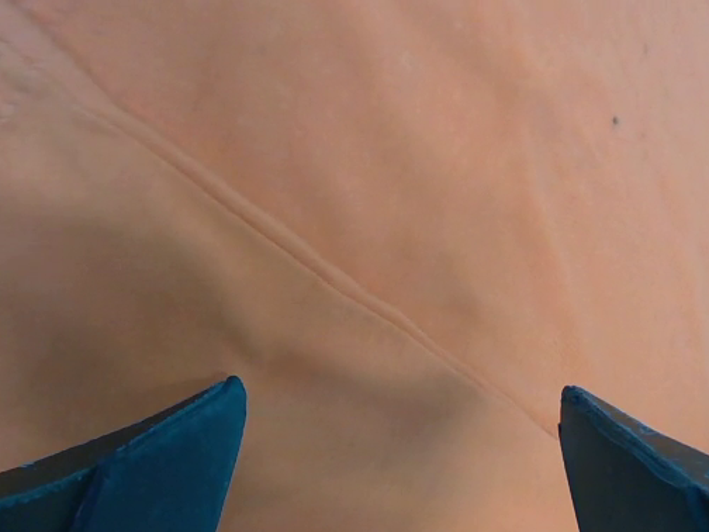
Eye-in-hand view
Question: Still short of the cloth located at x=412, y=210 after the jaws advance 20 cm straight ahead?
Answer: no

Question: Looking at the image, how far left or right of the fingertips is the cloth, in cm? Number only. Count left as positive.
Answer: -0.2

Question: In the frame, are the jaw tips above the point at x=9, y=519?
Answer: yes

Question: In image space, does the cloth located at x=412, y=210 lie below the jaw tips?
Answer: no

